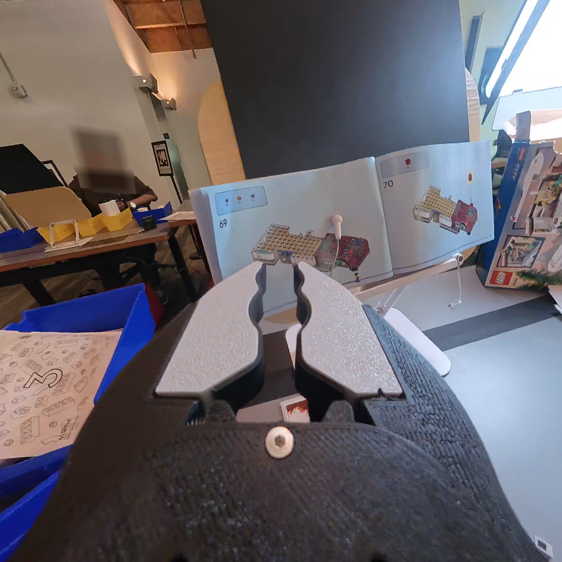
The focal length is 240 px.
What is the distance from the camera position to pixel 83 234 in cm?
163.4

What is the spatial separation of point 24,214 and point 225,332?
80.72 inches

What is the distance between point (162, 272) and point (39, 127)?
9.467 ft

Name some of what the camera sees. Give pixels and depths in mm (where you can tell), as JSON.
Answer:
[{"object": "open booklet", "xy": [304, 212], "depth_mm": 233}, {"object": "sticker sheet", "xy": [296, 410], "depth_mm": 315}, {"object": "printed paper bag", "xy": [45, 389], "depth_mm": 323}, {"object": "white stand", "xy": [416, 340]}, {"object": "table", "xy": [501, 380], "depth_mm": 316}, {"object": "toy box", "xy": [529, 212], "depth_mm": 410}]

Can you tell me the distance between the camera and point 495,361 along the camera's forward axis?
0.342 m

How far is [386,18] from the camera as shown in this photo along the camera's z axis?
233 mm

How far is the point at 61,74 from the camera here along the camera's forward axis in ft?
10.047

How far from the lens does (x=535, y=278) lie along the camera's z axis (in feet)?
1.481

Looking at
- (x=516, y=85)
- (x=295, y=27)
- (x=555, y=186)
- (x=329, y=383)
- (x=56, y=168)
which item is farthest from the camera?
(x=56, y=168)

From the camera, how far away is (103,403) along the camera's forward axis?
6.0cm

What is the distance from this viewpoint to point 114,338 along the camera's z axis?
15.70 inches

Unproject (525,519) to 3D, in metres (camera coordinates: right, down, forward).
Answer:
(0.214, 0.209, 0.206)

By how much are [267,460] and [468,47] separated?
193.07 inches

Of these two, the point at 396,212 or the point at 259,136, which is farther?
the point at 396,212

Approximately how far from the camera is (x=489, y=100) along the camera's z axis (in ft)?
1.475

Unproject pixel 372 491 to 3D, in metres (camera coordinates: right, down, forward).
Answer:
(0.017, 0.038, 0.043)

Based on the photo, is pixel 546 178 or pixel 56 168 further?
pixel 56 168

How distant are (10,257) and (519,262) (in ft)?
7.628
